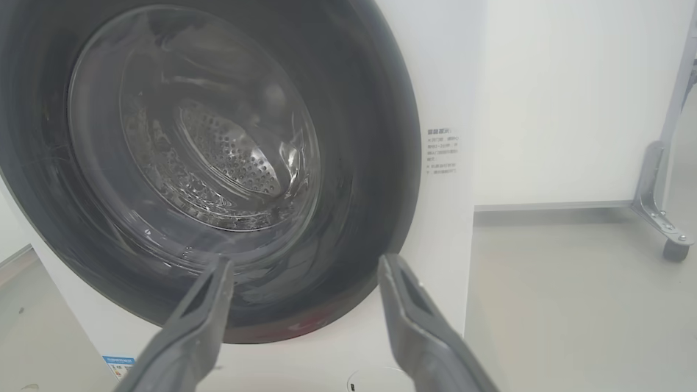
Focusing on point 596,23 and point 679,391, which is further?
point 596,23

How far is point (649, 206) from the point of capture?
0.917m

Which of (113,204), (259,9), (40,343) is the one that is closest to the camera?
(259,9)

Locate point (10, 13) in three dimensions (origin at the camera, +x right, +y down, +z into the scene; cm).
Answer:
(-29.3, -16.2, 28.7)

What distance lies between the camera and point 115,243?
0.414m

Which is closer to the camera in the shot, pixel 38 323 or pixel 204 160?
pixel 204 160

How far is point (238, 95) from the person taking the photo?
40.1 cm

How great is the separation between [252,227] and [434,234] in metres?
0.232

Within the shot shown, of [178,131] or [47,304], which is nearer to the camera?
[178,131]

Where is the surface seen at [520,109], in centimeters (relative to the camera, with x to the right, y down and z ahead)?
(36.9, -18.5, 85.3)

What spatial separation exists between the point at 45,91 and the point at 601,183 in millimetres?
1091

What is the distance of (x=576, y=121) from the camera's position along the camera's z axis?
869 mm

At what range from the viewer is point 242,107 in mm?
408

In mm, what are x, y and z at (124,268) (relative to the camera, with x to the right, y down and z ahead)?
(-282, 90, 418)

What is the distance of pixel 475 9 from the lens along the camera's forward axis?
31.2 cm

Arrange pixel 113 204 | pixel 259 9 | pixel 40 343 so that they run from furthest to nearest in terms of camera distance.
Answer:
pixel 40 343 > pixel 113 204 > pixel 259 9

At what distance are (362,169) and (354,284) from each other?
13.8 cm

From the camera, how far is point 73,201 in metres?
0.383

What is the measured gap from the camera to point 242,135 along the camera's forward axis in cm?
42.8

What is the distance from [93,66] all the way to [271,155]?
0.205 m

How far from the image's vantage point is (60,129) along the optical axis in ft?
1.192

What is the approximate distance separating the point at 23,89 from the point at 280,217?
0.300 meters

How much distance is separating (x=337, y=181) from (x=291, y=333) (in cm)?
22.6
